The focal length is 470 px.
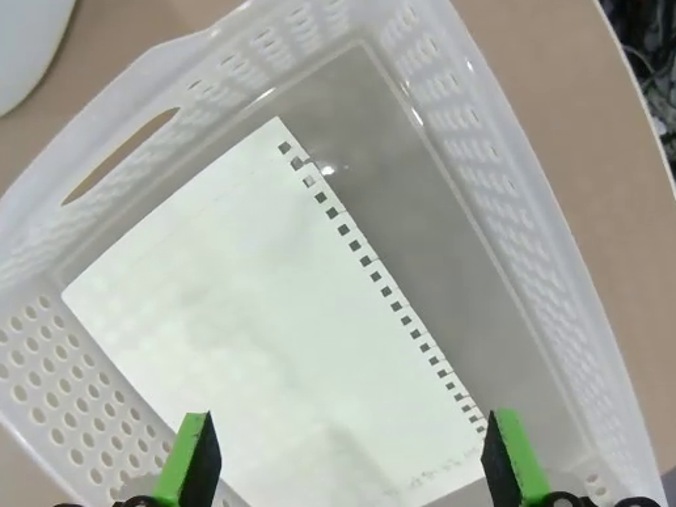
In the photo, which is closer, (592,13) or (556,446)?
(592,13)

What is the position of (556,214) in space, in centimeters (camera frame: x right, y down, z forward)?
(6.3, -1.2, 12.7)

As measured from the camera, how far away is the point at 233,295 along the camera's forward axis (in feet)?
0.684

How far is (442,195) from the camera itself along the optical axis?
7.80 inches

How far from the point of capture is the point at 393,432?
0.756 feet

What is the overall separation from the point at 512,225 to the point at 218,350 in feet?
0.465

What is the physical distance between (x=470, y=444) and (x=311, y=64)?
202mm

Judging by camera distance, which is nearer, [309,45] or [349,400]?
[309,45]

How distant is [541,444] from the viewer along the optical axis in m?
0.234

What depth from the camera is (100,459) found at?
0.596 ft

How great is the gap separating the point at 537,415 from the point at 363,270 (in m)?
0.126

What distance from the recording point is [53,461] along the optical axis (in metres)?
0.158

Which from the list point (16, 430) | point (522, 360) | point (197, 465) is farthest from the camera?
point (522, 360)

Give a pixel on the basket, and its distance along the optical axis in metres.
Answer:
[491, 146], 0.134 metres

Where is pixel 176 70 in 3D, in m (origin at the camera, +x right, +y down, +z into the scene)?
(-0.044, -0.050, 0.119)

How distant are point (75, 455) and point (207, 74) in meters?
0.162

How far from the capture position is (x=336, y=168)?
194 mm

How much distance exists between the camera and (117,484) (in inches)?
7.12
